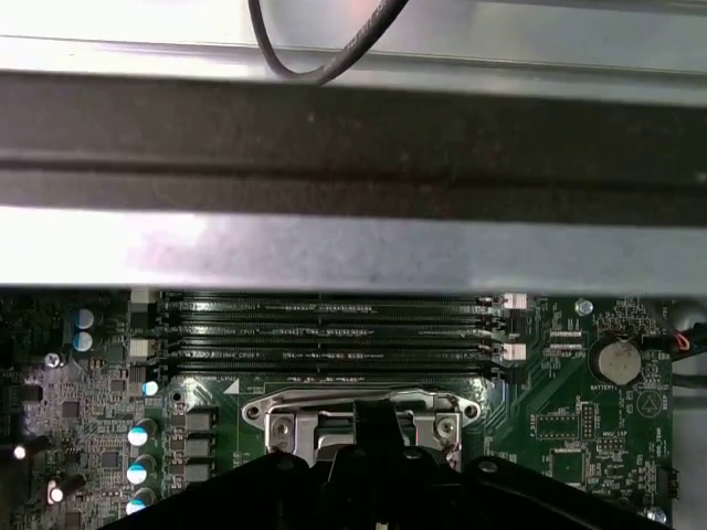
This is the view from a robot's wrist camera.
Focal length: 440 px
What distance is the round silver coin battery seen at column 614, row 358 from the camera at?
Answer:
Approximately 19.5 cm.
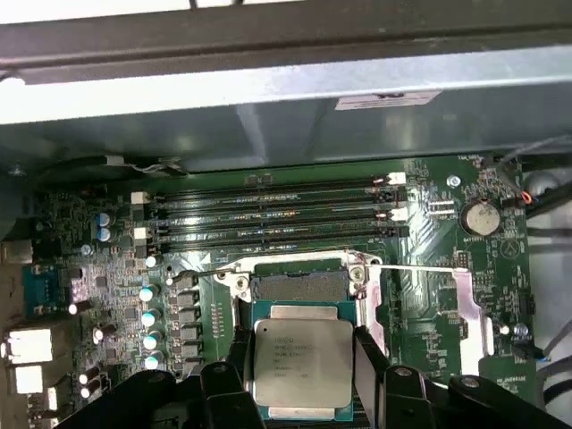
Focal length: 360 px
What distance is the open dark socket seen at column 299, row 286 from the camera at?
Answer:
Approximately 21.6 cm.
